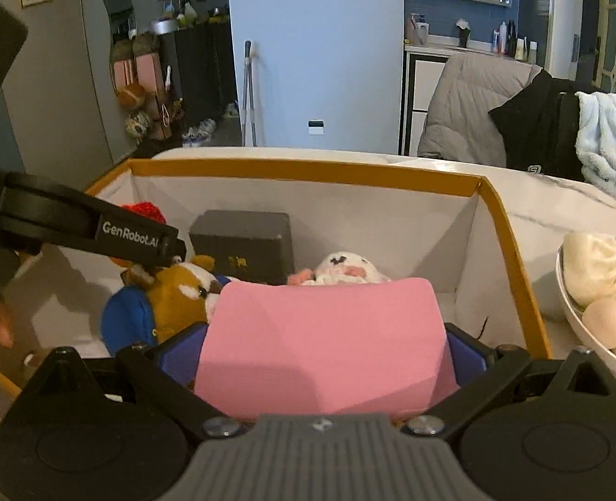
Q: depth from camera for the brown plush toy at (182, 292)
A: 0.170 metres
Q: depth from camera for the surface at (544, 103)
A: 0.593 metres
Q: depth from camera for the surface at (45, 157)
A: 1.745 metres
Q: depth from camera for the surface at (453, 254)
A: 0.259 metres
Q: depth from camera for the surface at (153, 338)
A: 0.157 metres
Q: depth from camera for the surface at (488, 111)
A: 0.733 metres
